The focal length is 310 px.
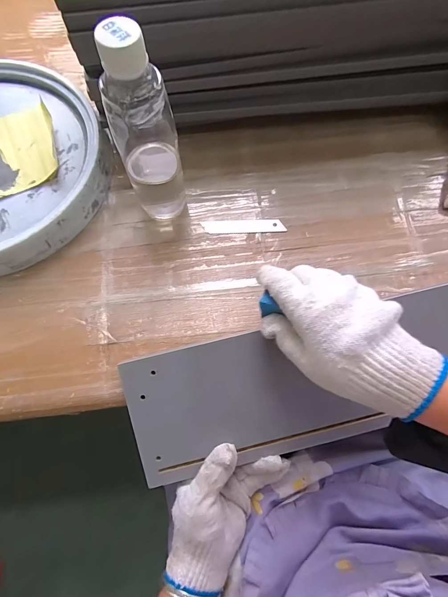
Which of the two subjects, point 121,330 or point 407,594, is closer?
point 407,594

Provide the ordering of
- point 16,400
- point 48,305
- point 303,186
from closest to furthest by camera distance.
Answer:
point 16,400, point 48,305, point 303,186

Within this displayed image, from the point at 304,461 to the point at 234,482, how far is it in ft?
0.264

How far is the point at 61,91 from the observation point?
0.416 m

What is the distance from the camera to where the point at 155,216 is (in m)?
0.386

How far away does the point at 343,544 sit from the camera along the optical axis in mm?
332

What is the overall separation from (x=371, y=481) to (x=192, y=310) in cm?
28.0

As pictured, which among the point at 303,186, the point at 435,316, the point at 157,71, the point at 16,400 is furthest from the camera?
the point at 435,316

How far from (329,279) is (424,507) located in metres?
0.275

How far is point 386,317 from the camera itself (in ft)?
0.718

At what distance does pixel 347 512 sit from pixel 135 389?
0.267 meters

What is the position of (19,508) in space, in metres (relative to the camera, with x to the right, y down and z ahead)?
(-0.590, 0.607, 0.906)

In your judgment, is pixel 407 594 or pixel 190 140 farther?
pixel 190 140

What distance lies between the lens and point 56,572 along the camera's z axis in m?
0.957

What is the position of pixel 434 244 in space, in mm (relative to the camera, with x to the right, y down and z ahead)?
(255, -65, 380)

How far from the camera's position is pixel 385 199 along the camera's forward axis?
1.331 ft

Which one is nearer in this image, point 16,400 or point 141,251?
point 16,400

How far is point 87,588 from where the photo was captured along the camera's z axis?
101.0 cm

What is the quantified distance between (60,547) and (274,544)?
40.08 inches

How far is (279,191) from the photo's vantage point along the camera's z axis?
0.397 meters

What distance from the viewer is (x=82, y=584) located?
39.38 inches

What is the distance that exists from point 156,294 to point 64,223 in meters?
0.130

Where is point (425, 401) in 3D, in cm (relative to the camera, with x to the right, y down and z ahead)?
(13.1, 6.7, 20.3)
